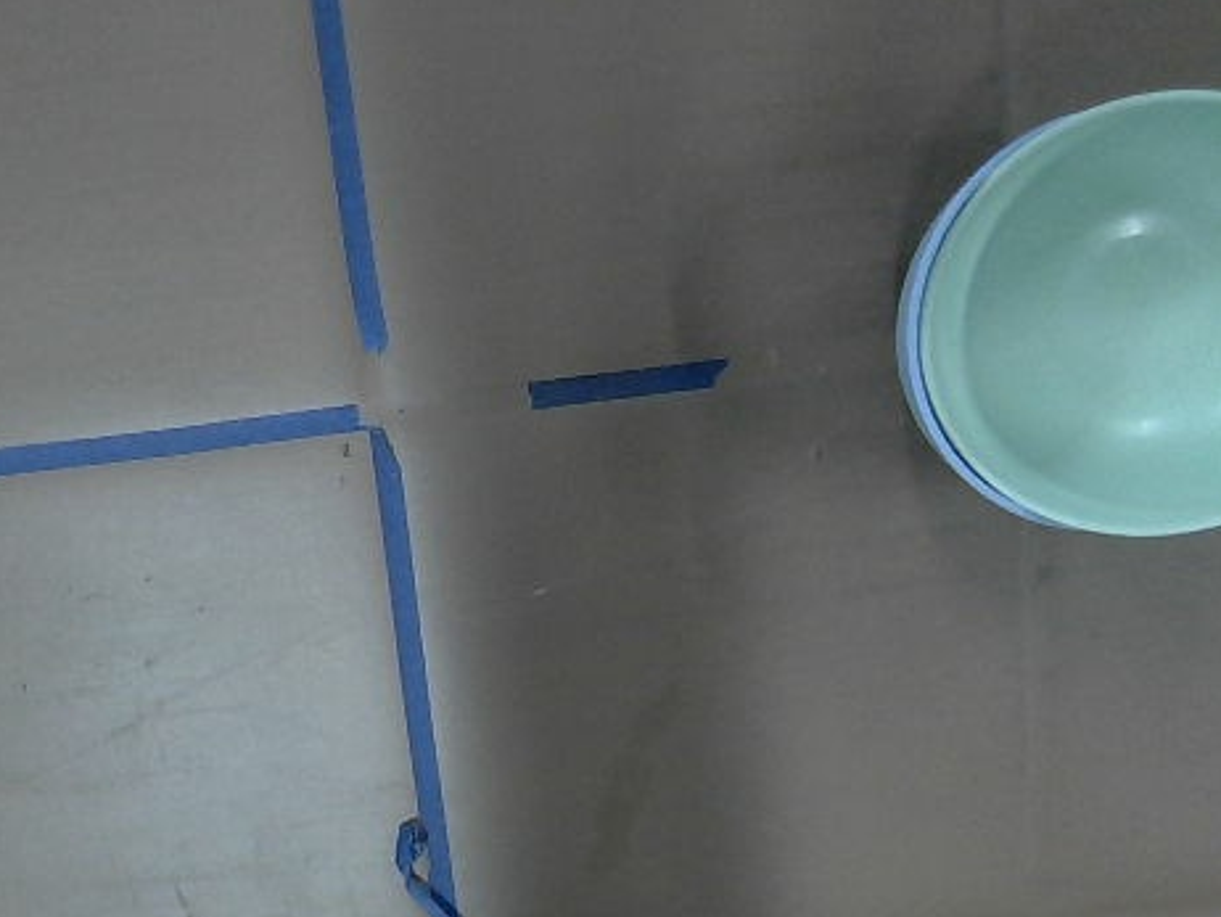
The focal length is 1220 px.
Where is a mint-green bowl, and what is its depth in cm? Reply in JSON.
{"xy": [1111, 299], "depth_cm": 43.7}
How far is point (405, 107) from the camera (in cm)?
43.6
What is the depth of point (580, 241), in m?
0.445
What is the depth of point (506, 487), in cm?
46.2
